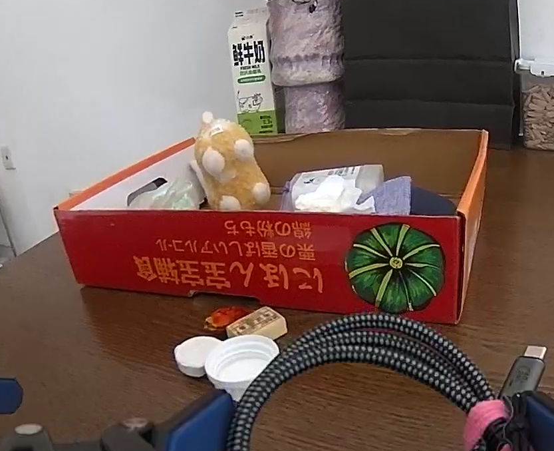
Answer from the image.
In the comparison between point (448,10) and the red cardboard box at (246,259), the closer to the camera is the red cardboard box at (246,259).
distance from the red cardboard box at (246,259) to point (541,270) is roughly 212 mm
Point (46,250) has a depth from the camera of 537 mm.
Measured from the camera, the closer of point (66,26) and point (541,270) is point (541,270).
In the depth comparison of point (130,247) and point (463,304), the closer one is point (463,304).
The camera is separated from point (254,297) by 337 mm.
